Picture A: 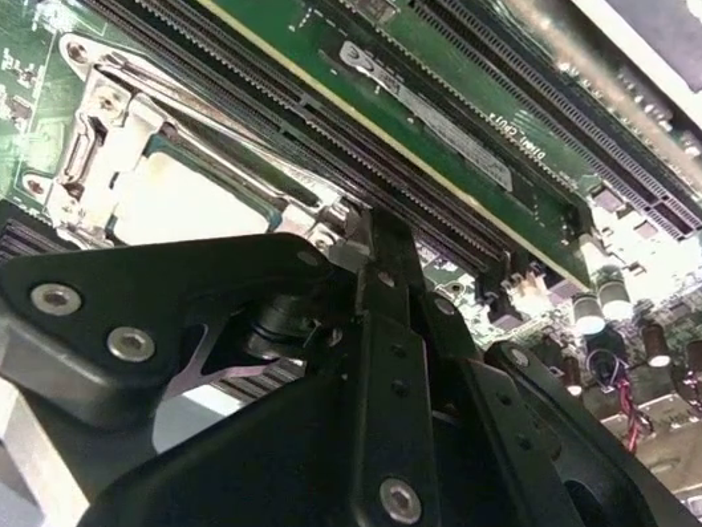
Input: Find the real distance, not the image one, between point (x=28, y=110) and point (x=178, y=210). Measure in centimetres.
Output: 5.2 centimeters.
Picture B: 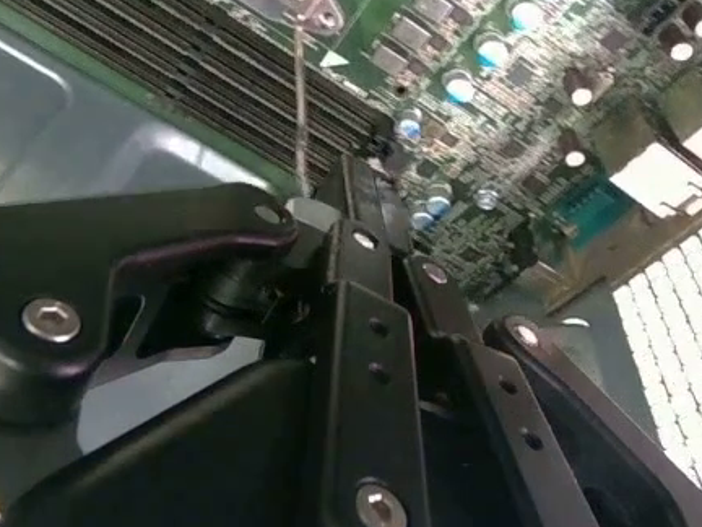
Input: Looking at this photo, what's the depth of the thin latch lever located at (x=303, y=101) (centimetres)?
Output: 20.8 centimeters.
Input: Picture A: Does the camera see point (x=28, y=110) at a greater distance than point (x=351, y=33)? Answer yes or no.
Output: Yes.
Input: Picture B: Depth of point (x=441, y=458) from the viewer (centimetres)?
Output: 8.6 centimeters.
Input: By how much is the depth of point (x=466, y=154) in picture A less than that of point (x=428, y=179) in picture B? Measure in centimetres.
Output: 11.8 centimeters.
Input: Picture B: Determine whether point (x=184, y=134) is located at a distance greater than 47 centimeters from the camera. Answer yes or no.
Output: No.
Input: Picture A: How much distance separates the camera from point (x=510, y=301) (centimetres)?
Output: 14.8 centimeters.
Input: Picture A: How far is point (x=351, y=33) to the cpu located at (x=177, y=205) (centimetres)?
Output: 7.5 centimeters.
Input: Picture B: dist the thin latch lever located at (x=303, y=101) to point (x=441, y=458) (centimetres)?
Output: 14.7 centimeters.
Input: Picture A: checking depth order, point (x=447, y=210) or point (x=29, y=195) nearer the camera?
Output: Point (x=447, y=210).
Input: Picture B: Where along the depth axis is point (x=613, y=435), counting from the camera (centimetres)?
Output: 10.3 centimeters.
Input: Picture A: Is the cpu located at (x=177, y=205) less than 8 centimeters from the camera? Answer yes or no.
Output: No.
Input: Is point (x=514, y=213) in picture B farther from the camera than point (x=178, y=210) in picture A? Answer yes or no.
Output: Yes.
